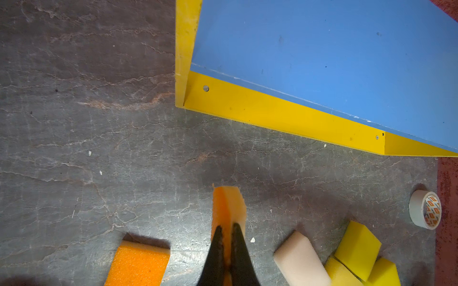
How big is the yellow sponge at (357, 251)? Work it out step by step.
Real size ~ 8.6 cm
Edges: (349, 269), (368, 229)
Size in pixels = sqrt((368 - 349)**2 + (269 - 229)**2) = 44 px
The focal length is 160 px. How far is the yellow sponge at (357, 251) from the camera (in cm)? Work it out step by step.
Distance from the camera = focal length * real size / size in pixels = 160 * 8.6 / 44 = 31.3 cm
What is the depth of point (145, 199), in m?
0.242
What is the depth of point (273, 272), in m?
0.301
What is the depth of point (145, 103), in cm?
24.8
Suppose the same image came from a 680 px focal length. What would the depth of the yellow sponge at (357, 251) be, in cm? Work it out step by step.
Distance from the camera = focal length * real size / size in pixels = 680 * 8.6 / 44 = 132.9 cm
